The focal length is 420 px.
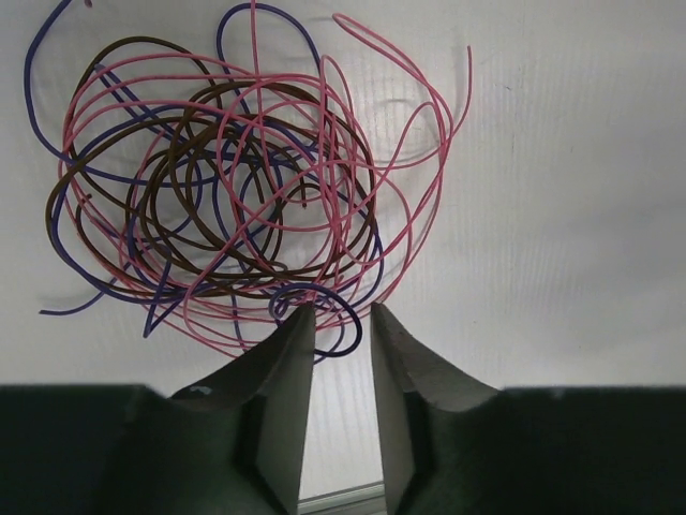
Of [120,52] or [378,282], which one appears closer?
[120,52]

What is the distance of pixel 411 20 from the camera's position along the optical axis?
17.5cm

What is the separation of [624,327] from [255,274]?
0.759ft

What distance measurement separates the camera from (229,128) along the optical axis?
6.61 inches

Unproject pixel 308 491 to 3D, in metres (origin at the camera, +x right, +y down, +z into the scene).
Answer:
(-0.023, 0.139, 0.256)

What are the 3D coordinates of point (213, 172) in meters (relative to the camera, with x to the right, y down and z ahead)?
(-0.056, -0.039, 0.179)

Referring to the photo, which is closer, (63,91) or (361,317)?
(63,91)

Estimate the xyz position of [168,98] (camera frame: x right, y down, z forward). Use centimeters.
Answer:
(-7.0, -6.6, 16.6)

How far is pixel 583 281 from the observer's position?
24.3 cm

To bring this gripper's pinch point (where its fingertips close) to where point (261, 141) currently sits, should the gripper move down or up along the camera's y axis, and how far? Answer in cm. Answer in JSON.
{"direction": "up", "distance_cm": 6.8}

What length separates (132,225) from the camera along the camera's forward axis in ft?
0.573

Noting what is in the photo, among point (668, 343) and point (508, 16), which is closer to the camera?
point (508, 16)

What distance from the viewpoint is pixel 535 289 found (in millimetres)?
237

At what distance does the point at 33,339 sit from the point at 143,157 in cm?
9.9

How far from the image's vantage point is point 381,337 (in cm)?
10.7

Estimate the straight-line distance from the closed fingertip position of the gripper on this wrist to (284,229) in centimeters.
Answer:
5.6

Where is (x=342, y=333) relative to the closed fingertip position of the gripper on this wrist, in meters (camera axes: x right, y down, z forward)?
(0.000, 0.019, 0.070)

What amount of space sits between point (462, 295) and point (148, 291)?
0.516 ft

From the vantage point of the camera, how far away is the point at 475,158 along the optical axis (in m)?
0.202

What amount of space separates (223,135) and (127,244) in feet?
0.207

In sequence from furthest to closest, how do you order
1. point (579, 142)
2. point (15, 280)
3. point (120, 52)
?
point (579, 142)
point (15, 280)
point (120, 52)

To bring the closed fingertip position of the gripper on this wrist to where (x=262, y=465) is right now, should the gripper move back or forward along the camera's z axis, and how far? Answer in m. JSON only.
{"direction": "back", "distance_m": 0.090}

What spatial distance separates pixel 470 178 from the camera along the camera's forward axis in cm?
20.5

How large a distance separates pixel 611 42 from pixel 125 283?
25.0 cm

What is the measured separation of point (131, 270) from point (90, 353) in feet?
0.155

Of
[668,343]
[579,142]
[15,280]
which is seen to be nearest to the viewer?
[15,280]

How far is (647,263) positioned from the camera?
0.248 m
